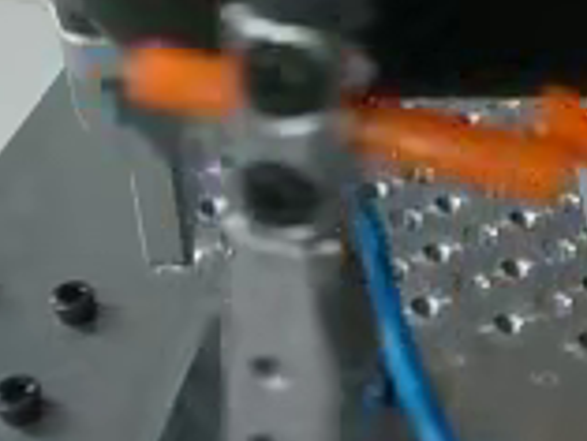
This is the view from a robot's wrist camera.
point (495, 424) depth (from camera): 0.250m
point (218, 368)/point (390, 181) farther from lens: Point (390, 181)
camera depth of point (76, 199): 0.301m
viewer distance to point (57, 233): 0.290m
